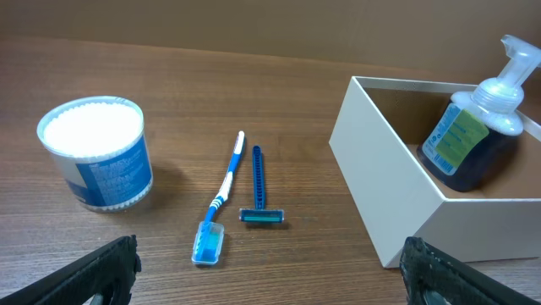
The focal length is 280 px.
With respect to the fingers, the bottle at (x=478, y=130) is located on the right.
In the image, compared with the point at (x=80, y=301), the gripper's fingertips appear higher.
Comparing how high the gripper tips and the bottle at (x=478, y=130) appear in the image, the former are lower.
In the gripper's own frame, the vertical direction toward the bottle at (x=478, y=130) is down.
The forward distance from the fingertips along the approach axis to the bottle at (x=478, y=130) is 21 cm.
